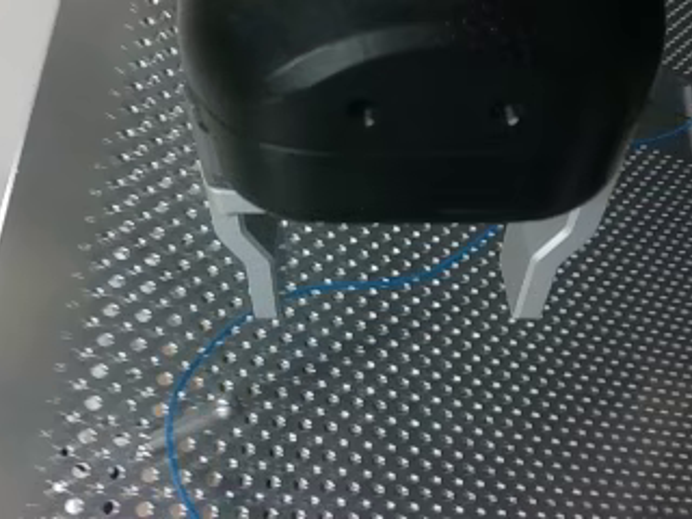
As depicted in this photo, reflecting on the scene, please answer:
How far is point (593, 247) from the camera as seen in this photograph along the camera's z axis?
2.148ft

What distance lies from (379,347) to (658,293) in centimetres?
34.4

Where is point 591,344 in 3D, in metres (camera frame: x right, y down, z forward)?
(0.228, 0.079, 0.609)

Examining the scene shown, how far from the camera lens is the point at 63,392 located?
39.5cm

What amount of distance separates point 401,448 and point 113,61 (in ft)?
1.16

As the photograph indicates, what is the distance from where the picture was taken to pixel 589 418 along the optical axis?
579 mm

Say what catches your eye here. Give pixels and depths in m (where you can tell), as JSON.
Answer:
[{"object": "post", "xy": [193, 422], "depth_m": 0.421}, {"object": "cable", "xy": [388, 284]}]

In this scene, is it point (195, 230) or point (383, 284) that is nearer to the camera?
point (195, 230)

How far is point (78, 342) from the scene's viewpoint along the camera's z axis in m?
0.41

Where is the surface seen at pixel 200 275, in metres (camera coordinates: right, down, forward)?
(-0.102, 0.011, 0.458)

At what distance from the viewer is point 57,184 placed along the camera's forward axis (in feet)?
1.43

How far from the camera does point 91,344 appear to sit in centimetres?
41.0

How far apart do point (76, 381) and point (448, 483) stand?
0.906ft

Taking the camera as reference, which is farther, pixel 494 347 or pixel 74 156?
pixel 494 347

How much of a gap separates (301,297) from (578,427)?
27.6 cm

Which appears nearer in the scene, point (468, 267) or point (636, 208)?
point (468, 267)

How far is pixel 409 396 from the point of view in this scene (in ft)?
1.66

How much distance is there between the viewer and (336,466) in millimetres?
457
